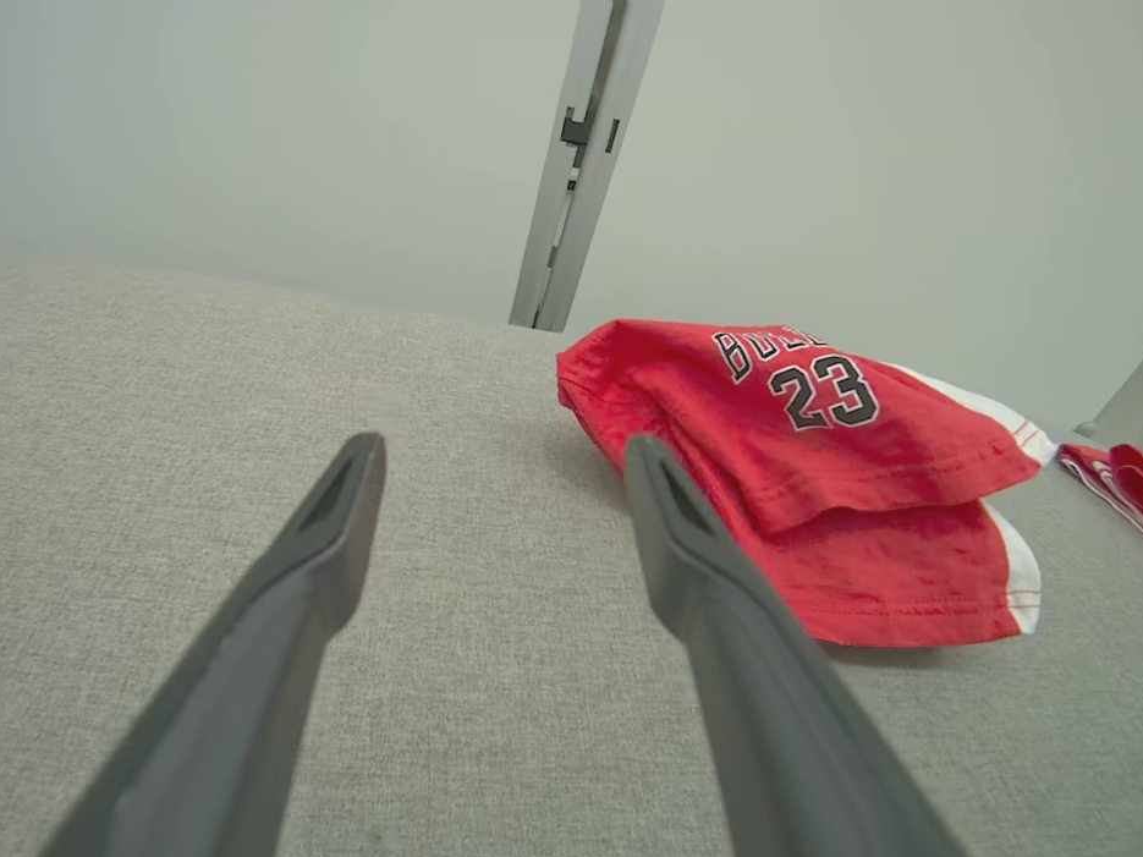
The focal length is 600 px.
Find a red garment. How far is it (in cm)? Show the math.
Location: (847, 456)
Endpoints: (559, 397), (1035, 564)
Span in pixels = √((1035 - 559)² + (564 - 397)²) = 504 px
Real span ≈ 20.7 cm
Distance = focal length × real span / span in pixels = 600 × 20.7 / 504 = 24.6 cm
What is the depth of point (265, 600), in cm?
7.2
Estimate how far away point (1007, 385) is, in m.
0.91
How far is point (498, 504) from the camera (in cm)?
27.1
